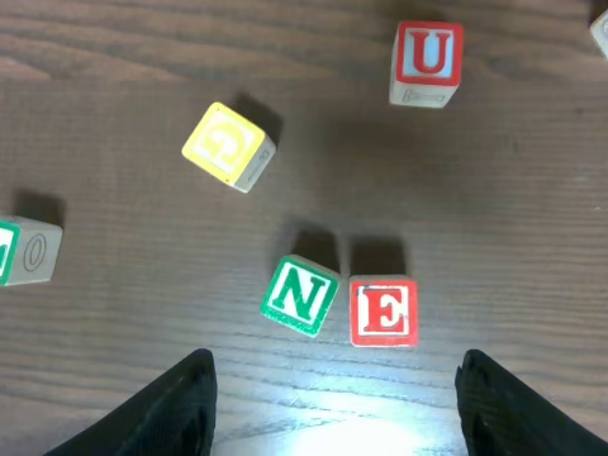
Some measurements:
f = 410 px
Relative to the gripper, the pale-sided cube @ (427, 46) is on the right.
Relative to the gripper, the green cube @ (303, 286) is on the left.
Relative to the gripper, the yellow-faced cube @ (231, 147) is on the left.
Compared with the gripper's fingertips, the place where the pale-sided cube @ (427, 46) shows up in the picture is higher.
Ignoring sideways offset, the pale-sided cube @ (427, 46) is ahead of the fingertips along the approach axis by 5 in.
